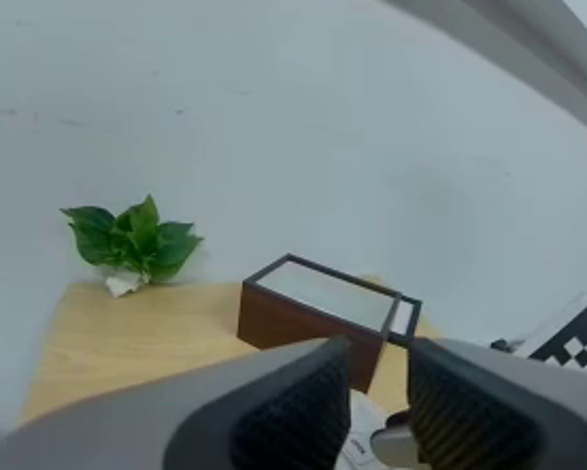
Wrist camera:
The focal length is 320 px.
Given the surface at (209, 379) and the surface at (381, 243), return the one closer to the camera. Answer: surface at (209, 379)
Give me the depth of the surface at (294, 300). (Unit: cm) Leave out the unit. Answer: 43.2
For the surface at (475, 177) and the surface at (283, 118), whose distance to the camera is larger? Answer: surface at (475, 177)
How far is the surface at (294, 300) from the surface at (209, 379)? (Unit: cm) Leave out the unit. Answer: 34.3
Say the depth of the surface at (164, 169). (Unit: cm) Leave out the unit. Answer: 53.7
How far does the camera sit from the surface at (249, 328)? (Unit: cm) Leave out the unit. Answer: 47.8
